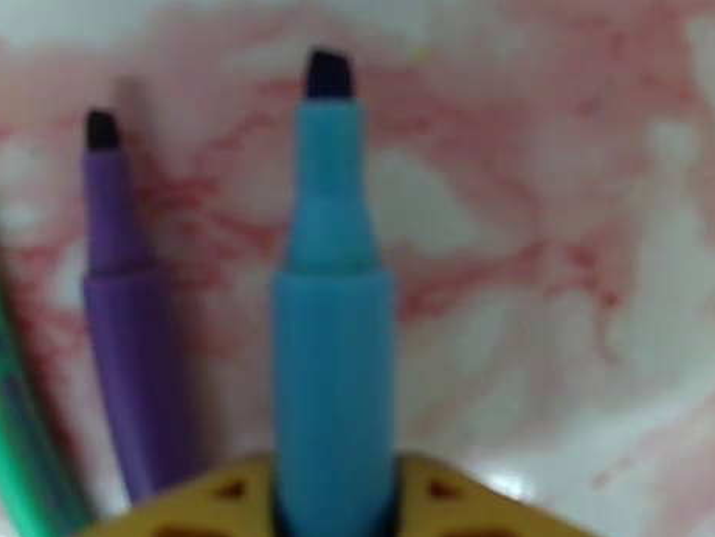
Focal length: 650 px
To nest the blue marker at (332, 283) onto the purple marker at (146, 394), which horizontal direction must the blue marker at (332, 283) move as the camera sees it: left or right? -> left
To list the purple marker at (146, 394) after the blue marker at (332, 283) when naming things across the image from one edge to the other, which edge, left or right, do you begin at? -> right
